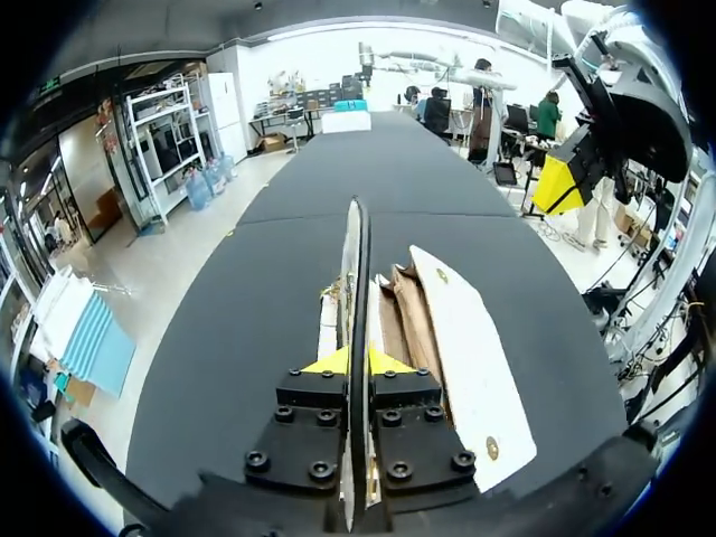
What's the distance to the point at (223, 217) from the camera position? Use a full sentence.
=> The point at (223, 217) appears at a camera distance of 232.6 centimetres.
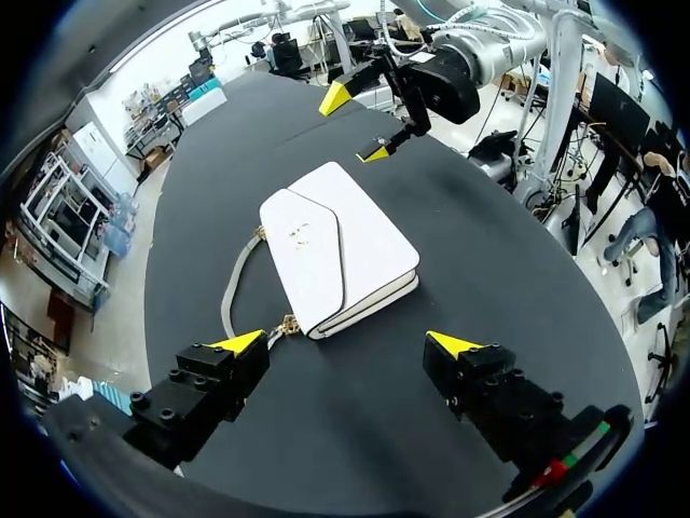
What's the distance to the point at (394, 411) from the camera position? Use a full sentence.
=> The point at (394, 411) appears at a camera distance of 18.9 centimetres.
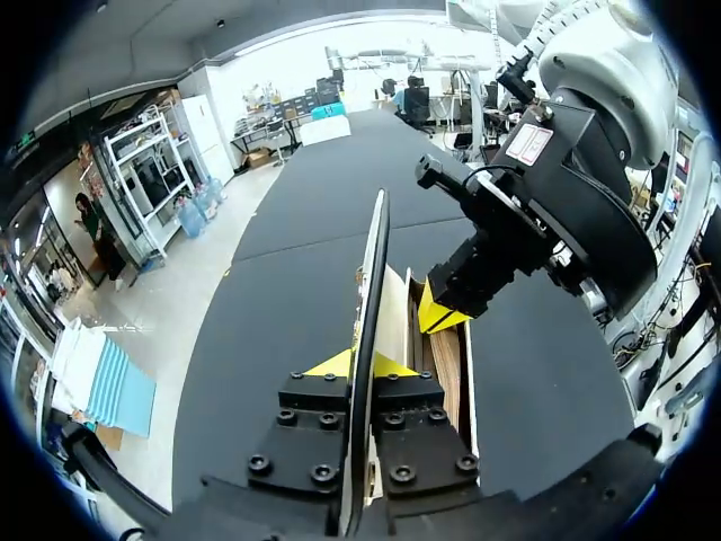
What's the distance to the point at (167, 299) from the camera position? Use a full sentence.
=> The point at (167, 299) appears at a camera distance of 180.2 centimetres.
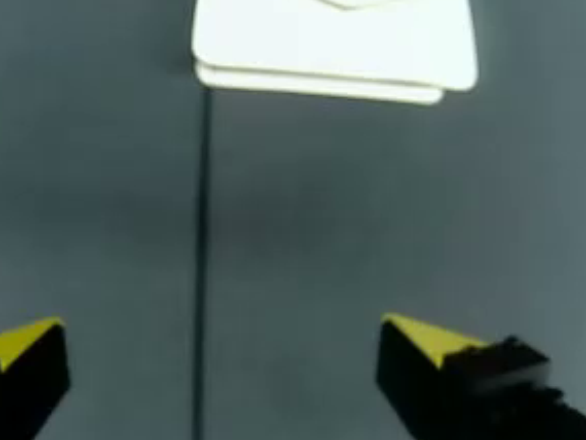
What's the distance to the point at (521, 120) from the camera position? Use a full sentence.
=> The point at (521, 120) appears at a camera distance of 36.1 centimetres.
